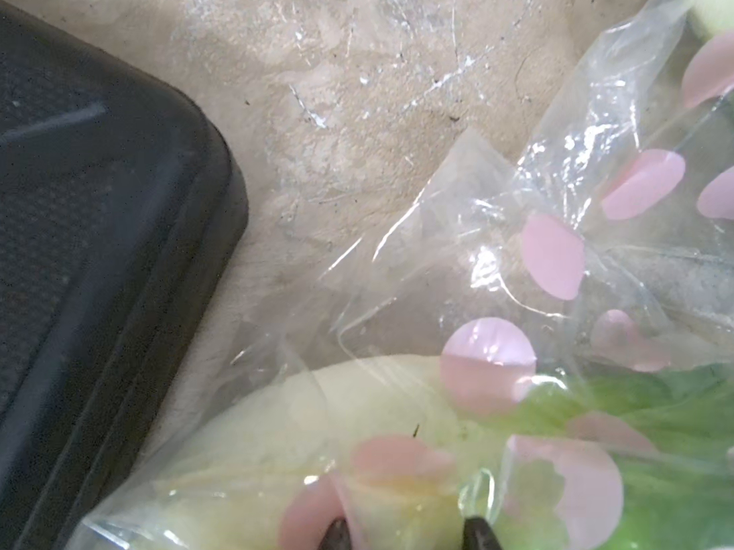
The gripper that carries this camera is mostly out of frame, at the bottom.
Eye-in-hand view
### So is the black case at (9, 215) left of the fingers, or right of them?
Left.

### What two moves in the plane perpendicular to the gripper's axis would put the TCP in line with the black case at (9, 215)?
Left: 0.079 metres, up: 0.061 metres.

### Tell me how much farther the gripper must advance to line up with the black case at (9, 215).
Approximately 0.023 metres.

